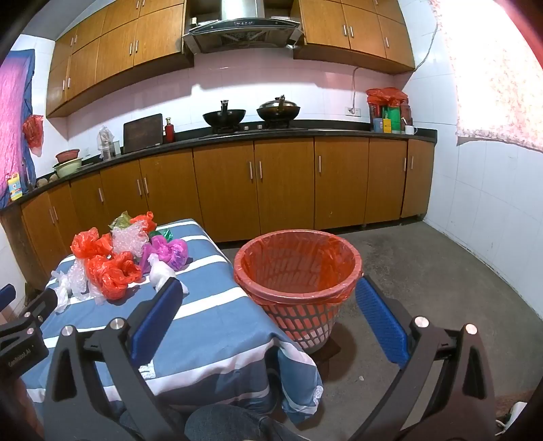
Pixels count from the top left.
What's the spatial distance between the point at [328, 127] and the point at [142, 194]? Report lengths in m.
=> 1.63 meters
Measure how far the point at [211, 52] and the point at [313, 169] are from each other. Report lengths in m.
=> 1.40 meters
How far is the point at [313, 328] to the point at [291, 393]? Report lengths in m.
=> 0.16 meters
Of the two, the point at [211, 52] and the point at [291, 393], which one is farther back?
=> the point at [211, 52]
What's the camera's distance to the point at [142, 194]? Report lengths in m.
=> 1.22 meters
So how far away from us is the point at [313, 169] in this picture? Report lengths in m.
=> 1.30 meters
